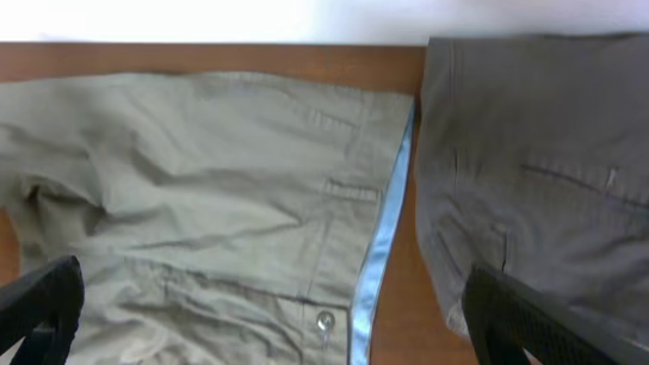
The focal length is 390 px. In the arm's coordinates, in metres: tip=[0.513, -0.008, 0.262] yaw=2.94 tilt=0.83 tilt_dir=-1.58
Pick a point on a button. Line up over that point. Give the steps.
Button: pixel (323, 320)
Spot straight below the gripper: (335, 299)
Error right in the image ≈ -0.012 m
Error up in the image ≈ -0.017 m
Image right, in the arm's axes = (cos(yaw), sin(yaw)) = (cos(2.94), sin(2.94)) = (-0.980, 0.200)
Image up, in the arm's axes = (-sin(yaw), cos(yaw)) = (-0.200, -0.980)
Move = error right × image right + error up × image up = -0.012 × (-0.980, 0.200) + (-0.017) × (-0.200, -0.980) = (0.015, 0.014) m
New position = tip + move = (0.513, -0.008) + (0.015, 0.014) = (0.528, 0.006) m
Distance to move = √(0.015² + 0.014²) = 0.021 m
Lined up already (within 0.02 m)? 0.021 ≥ 0.02, so no
